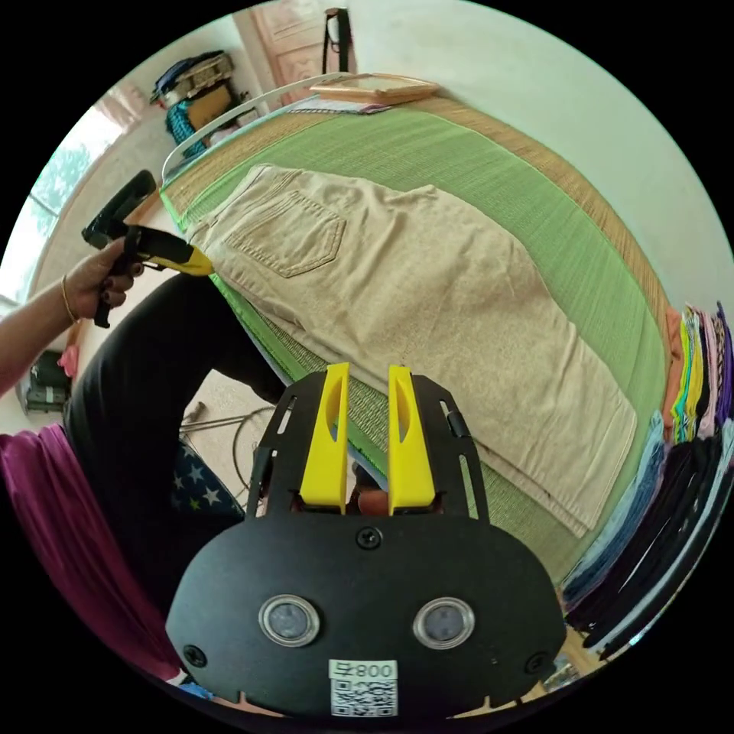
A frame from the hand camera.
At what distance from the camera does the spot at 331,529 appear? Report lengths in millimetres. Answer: 46 millimetres
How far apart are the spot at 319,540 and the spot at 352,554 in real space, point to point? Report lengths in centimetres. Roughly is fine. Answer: 1 centimetre
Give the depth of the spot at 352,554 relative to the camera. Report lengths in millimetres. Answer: 41 millimetres
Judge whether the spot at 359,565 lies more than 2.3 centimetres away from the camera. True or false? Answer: true
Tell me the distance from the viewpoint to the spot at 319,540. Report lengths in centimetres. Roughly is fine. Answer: 4 centimetres
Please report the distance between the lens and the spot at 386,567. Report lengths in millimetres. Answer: 38 millimetres
